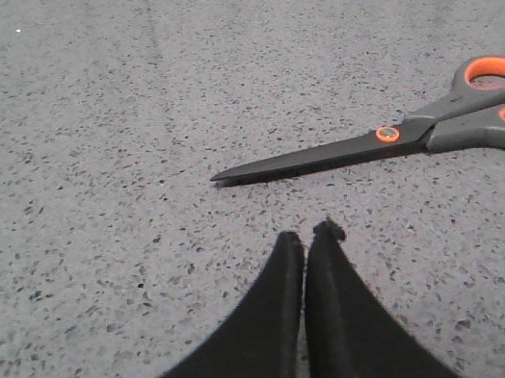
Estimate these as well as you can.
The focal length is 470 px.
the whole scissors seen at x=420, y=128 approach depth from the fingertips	11.2 cm.
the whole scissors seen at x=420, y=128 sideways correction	Right by 5.6 cm.
